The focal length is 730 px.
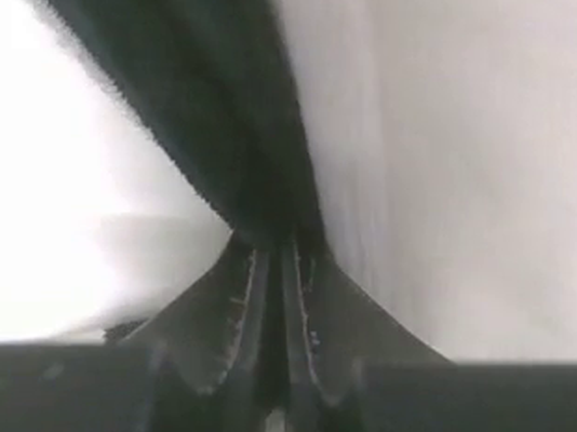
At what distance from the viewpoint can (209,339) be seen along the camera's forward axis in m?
0.085

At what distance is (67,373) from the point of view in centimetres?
3.5

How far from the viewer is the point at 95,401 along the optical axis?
34mm

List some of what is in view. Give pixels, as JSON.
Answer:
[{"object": "pillowcase", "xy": [187, 64]}]

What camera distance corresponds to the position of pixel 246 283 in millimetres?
104

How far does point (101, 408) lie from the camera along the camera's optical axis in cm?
3.4

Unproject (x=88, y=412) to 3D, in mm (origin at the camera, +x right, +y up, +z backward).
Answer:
(-9, -9, -34)

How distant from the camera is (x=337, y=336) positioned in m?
0.086

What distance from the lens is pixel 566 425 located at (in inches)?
1.31

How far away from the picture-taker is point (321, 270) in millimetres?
109
